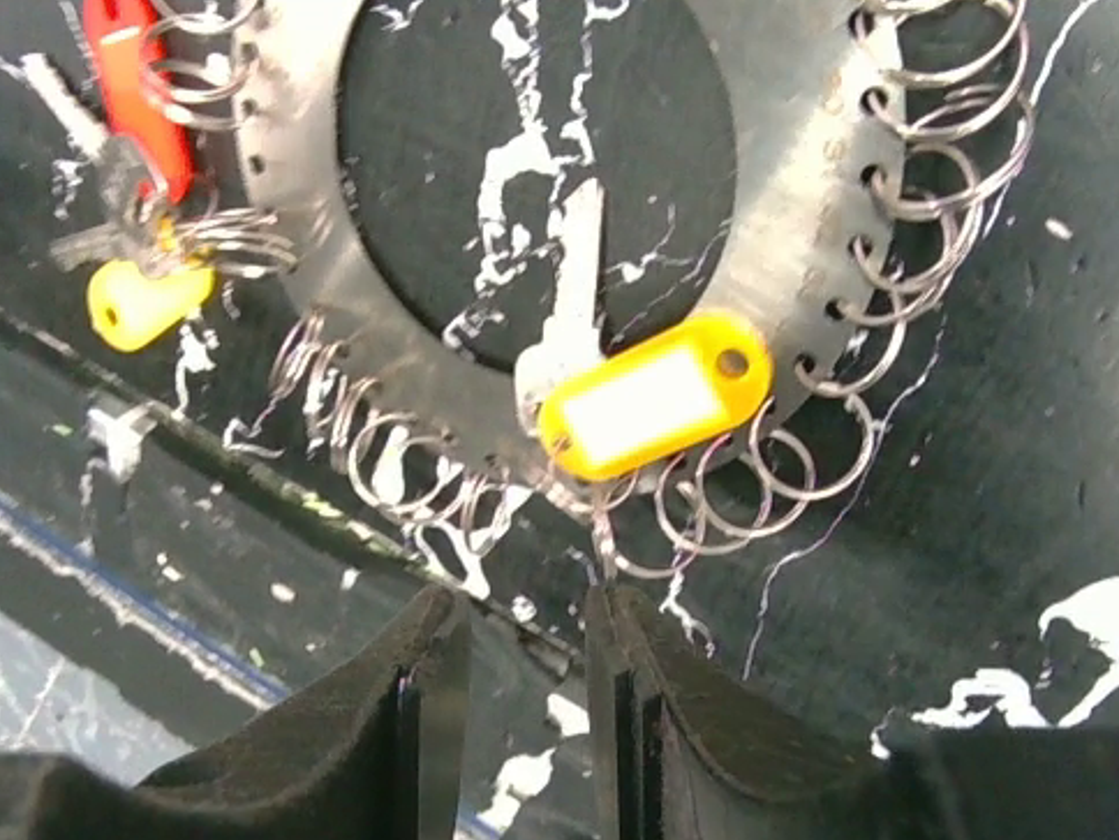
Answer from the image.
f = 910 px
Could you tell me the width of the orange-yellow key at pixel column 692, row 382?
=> 0.022 metres or so.
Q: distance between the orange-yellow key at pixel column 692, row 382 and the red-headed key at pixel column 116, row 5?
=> Estimated: 0.155 metres.
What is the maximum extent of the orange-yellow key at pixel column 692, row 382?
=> Roughly 0.048 metres.
